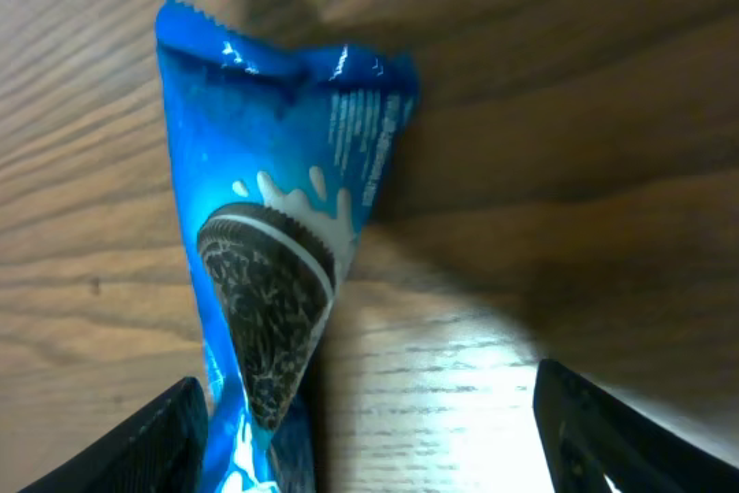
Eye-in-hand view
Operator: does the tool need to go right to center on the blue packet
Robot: No.
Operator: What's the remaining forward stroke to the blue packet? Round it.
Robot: 2 centimeters ahead.
